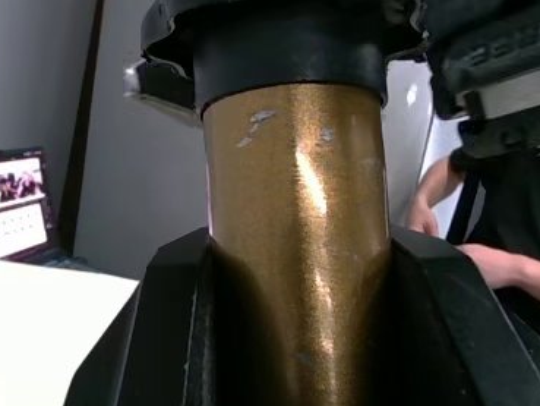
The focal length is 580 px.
1. How far is point (x=91, y=395) from me, looking through this camera?
6.2 centimeters
2. From the camera, how far is point (x=280, y=115)?
7.8 centimeters
3. In this picture, how far from the camera is point (x=406, y=317)?
7.8 centimeters
4. What is the depth value of point (x=332, y=330)?
7.7 centimeters
5. Measure the straight-line distance from point (x=366, y=251) to point (x=215, y=63).
3.4 centimeters
6. What's the distance from my viewpoint to point (x=356, y=230)?
8.0 centimeters
7. How far into the scene is point (x=215, y=63), counting from the camera?
8.2 centimeters
